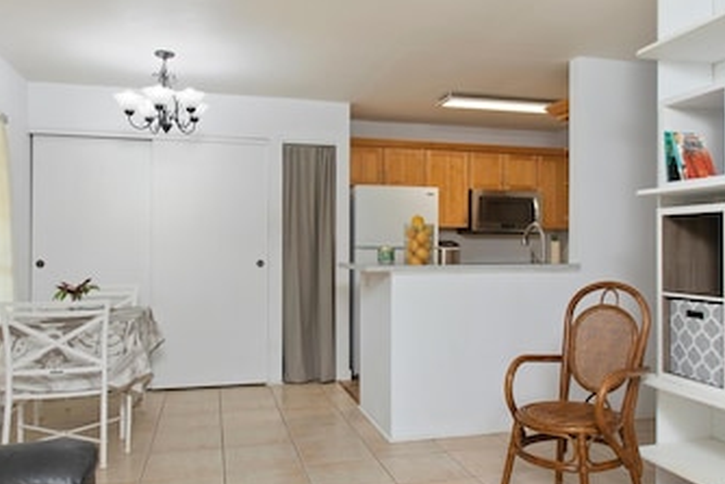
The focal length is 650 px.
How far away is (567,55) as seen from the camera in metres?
4.14

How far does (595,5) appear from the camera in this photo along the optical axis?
3.27m

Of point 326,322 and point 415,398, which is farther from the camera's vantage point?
point 326,322

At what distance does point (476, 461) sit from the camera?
3.43 metres

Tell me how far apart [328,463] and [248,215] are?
2477 millimetres

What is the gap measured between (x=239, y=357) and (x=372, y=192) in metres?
1.76

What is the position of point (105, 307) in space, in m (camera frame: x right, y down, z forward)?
(-1.35, 0.35, 3.49)

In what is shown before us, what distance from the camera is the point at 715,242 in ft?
9.26

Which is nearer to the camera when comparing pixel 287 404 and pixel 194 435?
pixel 194 435

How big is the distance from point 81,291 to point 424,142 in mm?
3444

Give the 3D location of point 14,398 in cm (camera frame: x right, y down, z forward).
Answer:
(-182, 82, 349)

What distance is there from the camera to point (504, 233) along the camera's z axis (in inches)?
256

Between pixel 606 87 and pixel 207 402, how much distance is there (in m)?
3.58

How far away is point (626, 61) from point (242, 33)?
2.48m

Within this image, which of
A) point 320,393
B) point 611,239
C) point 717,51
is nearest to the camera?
point 717,51

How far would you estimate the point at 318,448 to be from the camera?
371cm

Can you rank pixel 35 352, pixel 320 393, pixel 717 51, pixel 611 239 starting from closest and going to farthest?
pixel 717 51
pixel 35 352
pixel 611 239
pixel 320 393

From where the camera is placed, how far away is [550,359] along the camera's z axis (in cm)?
299

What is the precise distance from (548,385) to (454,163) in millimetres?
2848

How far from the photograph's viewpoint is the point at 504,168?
21.0 feet

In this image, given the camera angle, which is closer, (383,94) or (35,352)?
(35,352)

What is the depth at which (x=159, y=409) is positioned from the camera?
4666 millimetres

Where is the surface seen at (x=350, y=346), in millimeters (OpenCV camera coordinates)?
(-93, 917, 5694)
